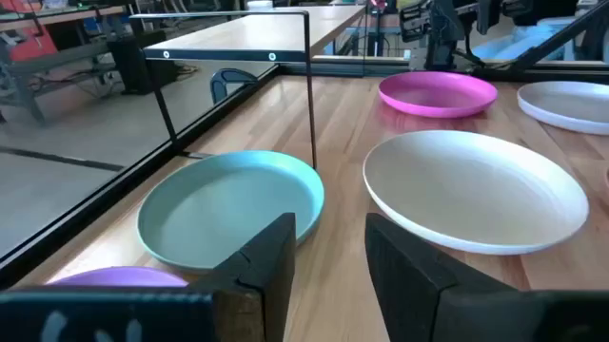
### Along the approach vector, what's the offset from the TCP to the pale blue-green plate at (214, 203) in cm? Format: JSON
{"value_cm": 21.1}

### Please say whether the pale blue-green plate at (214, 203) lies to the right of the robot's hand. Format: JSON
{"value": false}

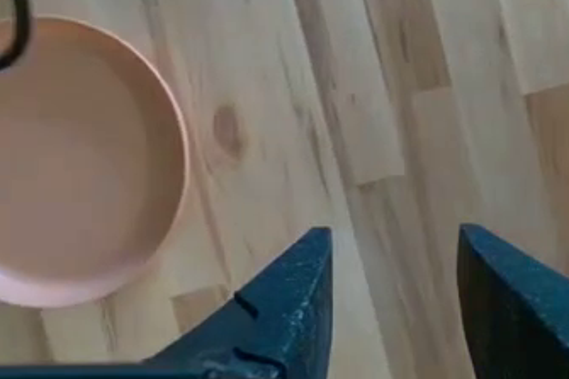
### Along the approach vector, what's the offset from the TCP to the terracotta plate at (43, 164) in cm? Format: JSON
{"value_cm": 24.5}

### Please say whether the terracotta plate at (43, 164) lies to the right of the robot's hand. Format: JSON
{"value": false}

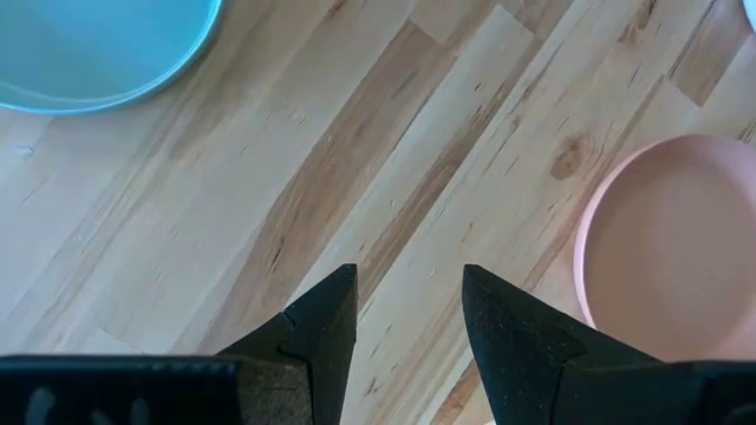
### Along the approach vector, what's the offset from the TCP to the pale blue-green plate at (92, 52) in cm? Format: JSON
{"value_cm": 14.9}

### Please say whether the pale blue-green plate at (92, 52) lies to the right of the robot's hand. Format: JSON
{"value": false}

